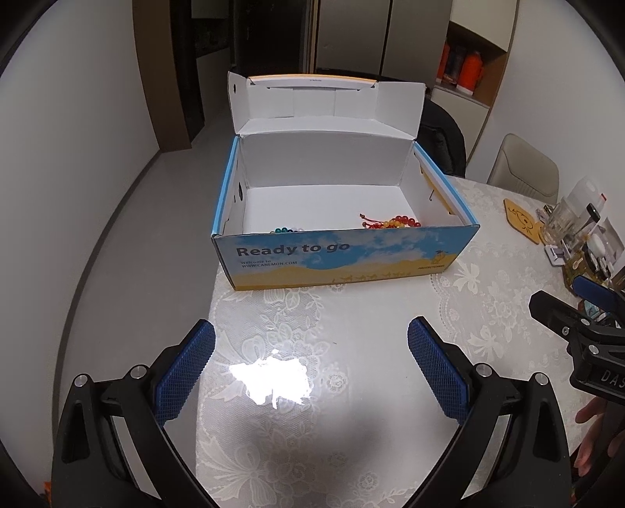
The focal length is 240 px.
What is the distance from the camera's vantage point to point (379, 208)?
0.439m

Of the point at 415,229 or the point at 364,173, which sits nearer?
the point at 415,229

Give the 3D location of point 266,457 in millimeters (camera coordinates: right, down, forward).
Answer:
(-50, 229, 201)

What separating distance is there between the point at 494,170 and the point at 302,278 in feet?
2.965

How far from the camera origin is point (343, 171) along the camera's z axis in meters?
0.445

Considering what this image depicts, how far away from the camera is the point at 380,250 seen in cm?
28.4

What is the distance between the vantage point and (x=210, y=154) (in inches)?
74.34

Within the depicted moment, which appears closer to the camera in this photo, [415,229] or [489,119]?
[415,229]

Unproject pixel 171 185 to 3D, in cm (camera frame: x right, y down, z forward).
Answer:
(-110.5, -56.6, 162.5)

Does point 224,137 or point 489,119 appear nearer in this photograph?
point 489,119

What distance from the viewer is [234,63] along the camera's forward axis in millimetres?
2695

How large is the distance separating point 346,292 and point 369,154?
0.266 metres

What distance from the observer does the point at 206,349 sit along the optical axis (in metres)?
0.098

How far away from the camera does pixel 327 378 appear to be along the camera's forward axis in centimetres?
26.4

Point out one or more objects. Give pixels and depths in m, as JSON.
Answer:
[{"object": "open cardboard box", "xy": [344, 254], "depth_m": 0.281}]

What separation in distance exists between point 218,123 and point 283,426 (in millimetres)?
2907

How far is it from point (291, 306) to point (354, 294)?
9.0cm

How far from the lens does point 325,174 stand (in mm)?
447
